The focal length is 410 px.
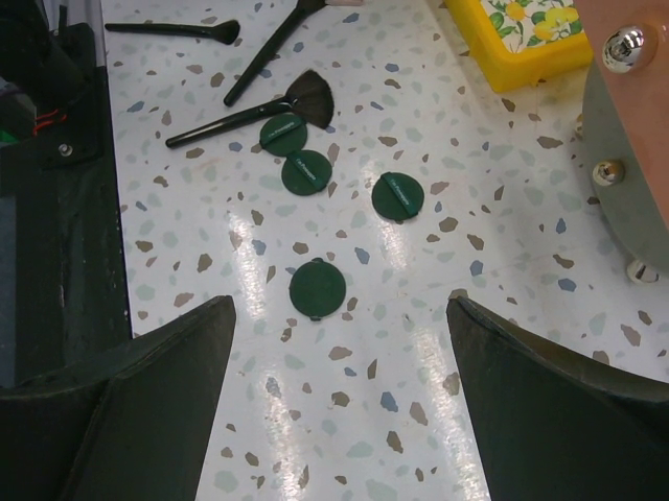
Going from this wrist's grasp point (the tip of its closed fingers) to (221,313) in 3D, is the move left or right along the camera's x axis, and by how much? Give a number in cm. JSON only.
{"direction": "left", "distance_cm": 3.8}

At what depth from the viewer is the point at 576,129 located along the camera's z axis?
418mm

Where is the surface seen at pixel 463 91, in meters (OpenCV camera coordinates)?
(0.131, -0.180, 0.444)

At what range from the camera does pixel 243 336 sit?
1.258 ft

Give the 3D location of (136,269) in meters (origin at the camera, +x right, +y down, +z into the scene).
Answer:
(-0.208, 0.013, 0.413)

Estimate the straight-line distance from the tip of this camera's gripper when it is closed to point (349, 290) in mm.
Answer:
239

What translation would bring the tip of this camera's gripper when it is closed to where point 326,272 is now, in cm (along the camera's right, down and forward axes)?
(-1.4, -0.3, 23.9)

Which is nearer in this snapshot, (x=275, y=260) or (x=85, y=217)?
(x=275, y=260)

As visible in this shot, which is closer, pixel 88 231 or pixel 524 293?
pixel 524 293

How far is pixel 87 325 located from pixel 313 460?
252 millimetres

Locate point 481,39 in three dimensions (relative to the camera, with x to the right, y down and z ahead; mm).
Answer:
(136, -214, 399)

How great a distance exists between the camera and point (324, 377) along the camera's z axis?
1.201 feet

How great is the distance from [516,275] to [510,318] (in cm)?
4.2

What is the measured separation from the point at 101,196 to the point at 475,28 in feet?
1.39

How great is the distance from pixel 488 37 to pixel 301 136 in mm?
205

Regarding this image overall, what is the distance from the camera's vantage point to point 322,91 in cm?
44.5

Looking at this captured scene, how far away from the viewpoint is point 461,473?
1.095ft

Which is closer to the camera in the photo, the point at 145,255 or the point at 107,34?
the point at 145,255

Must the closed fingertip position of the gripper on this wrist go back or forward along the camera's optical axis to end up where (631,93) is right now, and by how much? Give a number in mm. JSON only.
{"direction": "forward", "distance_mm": 66}

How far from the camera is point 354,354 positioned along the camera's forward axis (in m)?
0.37

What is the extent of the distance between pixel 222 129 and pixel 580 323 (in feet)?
1.33

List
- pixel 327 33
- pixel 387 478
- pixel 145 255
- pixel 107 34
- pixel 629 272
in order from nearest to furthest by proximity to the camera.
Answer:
1. pixel 387 478
2. pixel 629 272
3. pixel 145 255
4. pixel 327 33
5. pixel 107 34

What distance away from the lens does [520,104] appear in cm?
43.2

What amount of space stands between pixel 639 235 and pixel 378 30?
35.1 cm

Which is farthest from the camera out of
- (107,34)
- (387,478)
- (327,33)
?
(107,34)

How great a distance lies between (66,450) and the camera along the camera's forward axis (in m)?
0.06

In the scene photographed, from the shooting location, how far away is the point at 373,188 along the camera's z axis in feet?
1.36
